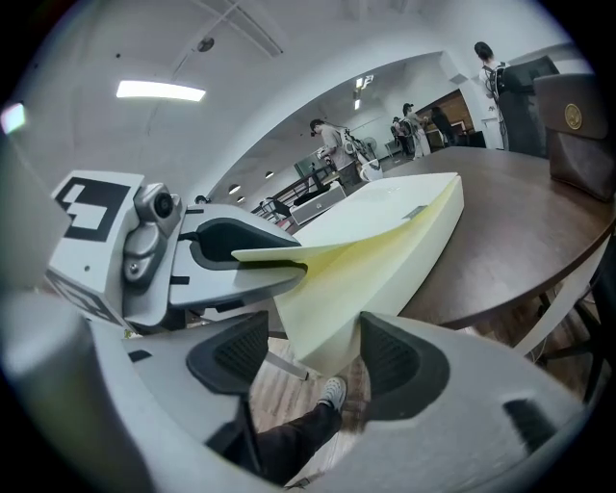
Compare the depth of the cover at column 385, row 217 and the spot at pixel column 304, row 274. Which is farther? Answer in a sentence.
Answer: Between the cover at column 385, row 217 and the spot at pixel column 304, row 274, the object deeper in the scene is the cover at column 385, row 217.
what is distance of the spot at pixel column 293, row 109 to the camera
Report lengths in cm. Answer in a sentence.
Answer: In camera coordinates, the spot at pixel column 293, row 109 has a depth of 206.0 cm.
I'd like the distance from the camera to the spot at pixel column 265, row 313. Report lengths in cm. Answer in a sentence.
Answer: Relative to the camera, the spot at pixel column 265, row 313 sits at a depth of 9.8 cm.
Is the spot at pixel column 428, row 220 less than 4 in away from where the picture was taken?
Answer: No
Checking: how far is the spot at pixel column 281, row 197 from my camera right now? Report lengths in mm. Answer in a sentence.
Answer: The spot at pixel column 281, row 197 lies at roughly 3313 mm from the camera.
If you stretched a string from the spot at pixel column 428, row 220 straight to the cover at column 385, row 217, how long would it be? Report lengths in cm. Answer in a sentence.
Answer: The real-world distance between the spot at pixel column 428, row 220 and the cover at column 385, row 217 is approximately 4.8 cm.
